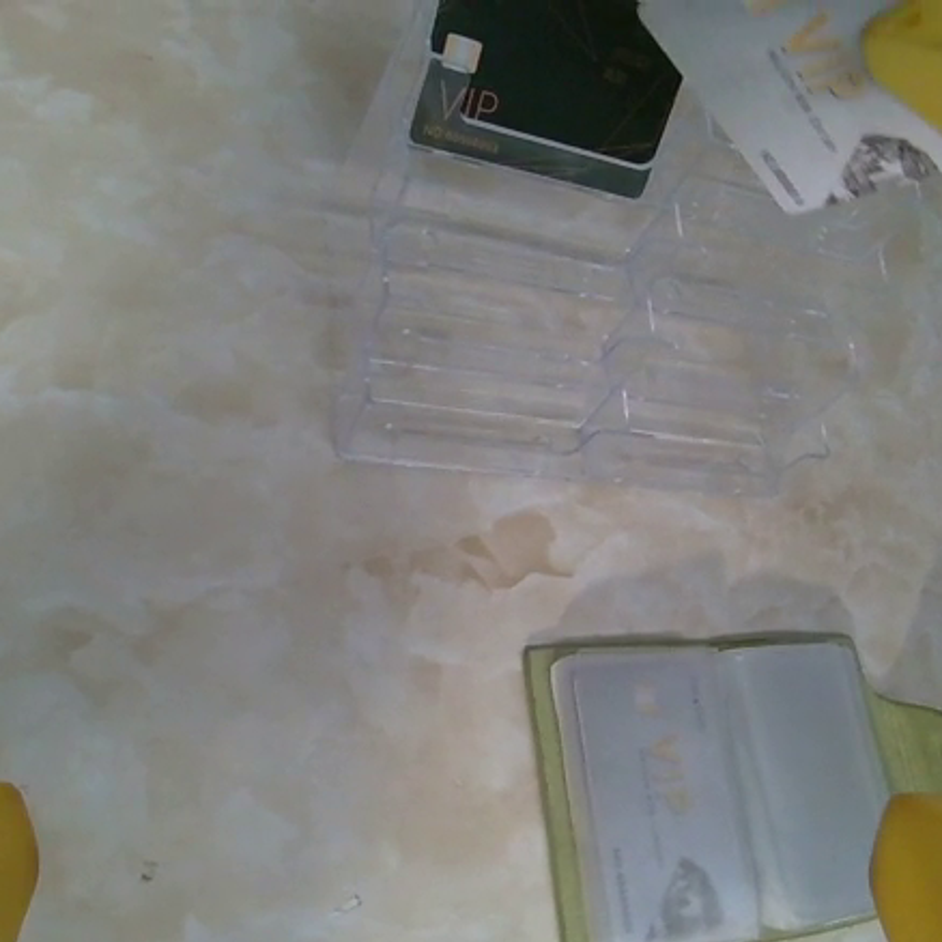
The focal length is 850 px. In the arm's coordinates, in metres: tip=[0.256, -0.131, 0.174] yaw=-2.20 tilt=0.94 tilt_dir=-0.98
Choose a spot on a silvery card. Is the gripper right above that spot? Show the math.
Silvery card: pixel (644, 807)
Going straight down, the gripper lands at: (197, 859)
Gap right in the image: about 0.140 m
Gap up in the image: about 0.019 m
Image right, in the arm's axes = (cos(yaw), sin(yaw)) = (cos(-2.20), sin(-2.20)) = (-0.589, -0.808)
Image up, in the arm's axes = (-sin(yaw), cos(yaw)) = (0.808, -0.589)
Move = gap right * image right + gap up * image up = 0.140 * (-0.589, -0.808) + 0.019 * (0.808, -0.589) = (-0.067, -0.124) m
Target = tip + move = (0.256, -0.131) + (-0.067, -0.124) = (0.189, -0.255) m
Length of the move = sqrt((-0.067)^2 + (-0.124)^2) = 0.141 m
Lined up (within 0.02 m)? 0.141 >= 0.02, so no
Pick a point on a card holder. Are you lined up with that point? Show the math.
Card holder: pixel (751, 801)
Going straight down, the gripper lands at: (197, 859)
Gap right in the image: about 0.185 m
Gap up in the image: about 0.022 m
Image right, in the arm's axes = (cos(yaw), sin(yaw)) = (cos(-2.20), sin(-2.20)) = (-0.589, -0.808)
Image up, in the arm's axes = (-sin(yaw), cos(yaw)) = (0.808, -0.589)
Move = gap right * image right + gap up * image up = 0.185 * (-0.589, -0.808) + 0.022 * (0.808, -0.589) = (-0.091, -0.162) m
Target = tip + move = (0.256, -0.131) + (-0.091, -0.162) = (0.165, -0.293) m
Length of the move = sqrt((-0.091)^2 + (-0.162)^2) = 0.186 m
Lined up (within 0.02 m)? 0.186 >= 0.02, so no
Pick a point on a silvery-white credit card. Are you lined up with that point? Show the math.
Silvery-white credit card: pixel (801, 112)
Going straight down, the gripper lands at: (197, 859)
Gap right in the image: about 0.107 m
Gap up in the image: about 0.181 m
Image right, in the arm's axes = (cos(yaw), sin(yaw)) = (cos(-2.20), sin(-2.20)) = (-0.589, -0.808)
Image up, in the arm's axes = (-sin(yaw), cos(yaw)) = (0.808, -0.589)
Move = gap right * image right + gap up * image up = 0.107 * (-0.589, -0.808) + 0.181 * (0.808, -0.589) = (0.083, -0.193) m
Target = tip + move = (0.256, -0.131) + (0.083, -0.193) = (0.339, -0.324) m
Length of the move = sqrt(0.083^2 + (-0.193)^2) = 0.210 m
Lined up (within 0.02 m)? 0.210 >= 0.02, so no
